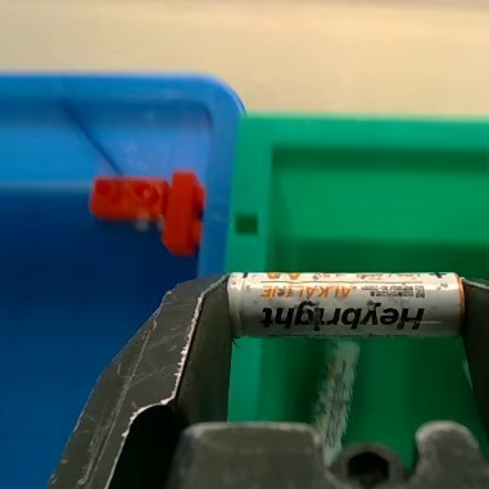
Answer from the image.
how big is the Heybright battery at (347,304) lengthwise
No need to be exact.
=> Probably 5 cm.
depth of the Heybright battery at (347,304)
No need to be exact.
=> 10 cm or so.
